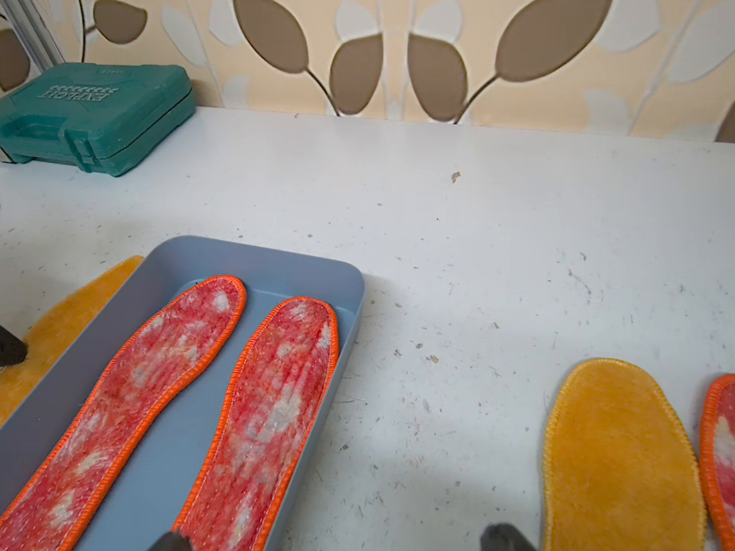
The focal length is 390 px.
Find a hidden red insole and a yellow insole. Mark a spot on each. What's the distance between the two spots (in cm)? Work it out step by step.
Hidden red insole: pixel (167, 353), depth ≈ 30.4 cm
Yellow insole: pixel (624, 531), depth ≈ 20.3 cm
Difference in the image plane ≈ 28.9 cm
Depth difference = 30.4 - 20.3 = 10.1 cm
Straight-line distance = √(difference in the image plane² + depth difference²) = √(28.9² + 10.1²) = 30.6 cm
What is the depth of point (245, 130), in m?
0.548
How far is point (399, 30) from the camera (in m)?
0.464
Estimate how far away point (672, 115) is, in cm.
41.5
